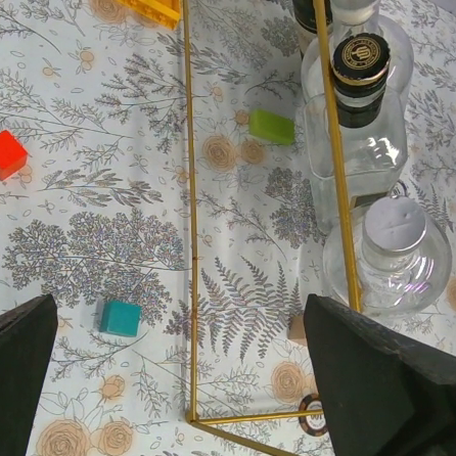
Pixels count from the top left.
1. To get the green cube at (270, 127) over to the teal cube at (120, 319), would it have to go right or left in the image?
left
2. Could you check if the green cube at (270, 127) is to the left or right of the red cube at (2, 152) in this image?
right
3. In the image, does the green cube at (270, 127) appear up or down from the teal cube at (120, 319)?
up
